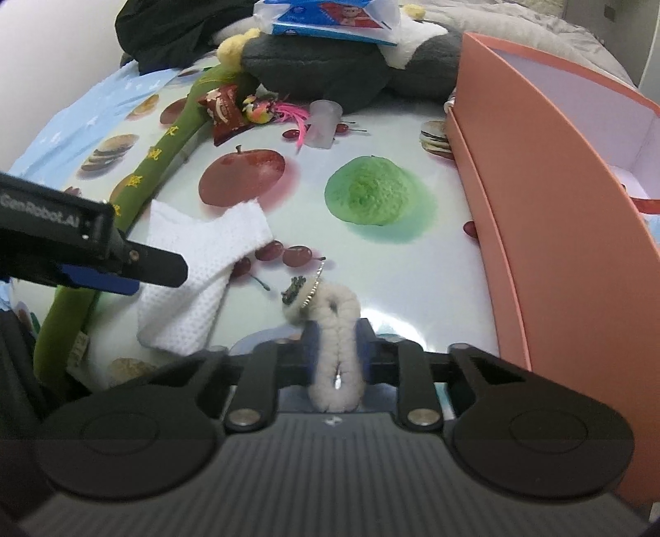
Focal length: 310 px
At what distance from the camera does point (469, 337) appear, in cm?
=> Approx. 17.0 centimetres
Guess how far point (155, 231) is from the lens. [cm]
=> Approx. 21.8 centimetres
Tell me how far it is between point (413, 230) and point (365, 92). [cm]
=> Approx. 19.5 centimetres
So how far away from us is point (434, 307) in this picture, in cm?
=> Approx. 18.3 centimetres
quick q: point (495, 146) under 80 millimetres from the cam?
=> No
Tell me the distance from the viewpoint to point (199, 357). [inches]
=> Approx. 3.2 inches
